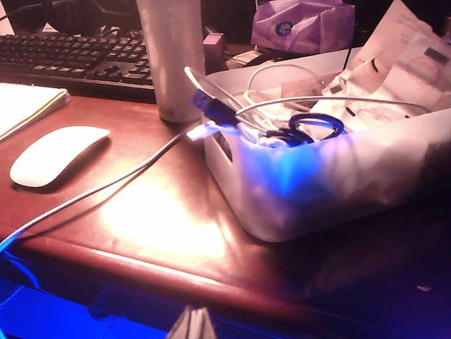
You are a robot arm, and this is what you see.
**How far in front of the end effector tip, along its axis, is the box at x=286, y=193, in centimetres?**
13.2

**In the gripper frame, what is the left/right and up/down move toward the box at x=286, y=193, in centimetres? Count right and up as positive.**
4.7, -4.0

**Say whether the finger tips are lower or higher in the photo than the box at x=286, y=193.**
Lower.

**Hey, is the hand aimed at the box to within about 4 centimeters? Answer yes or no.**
No.

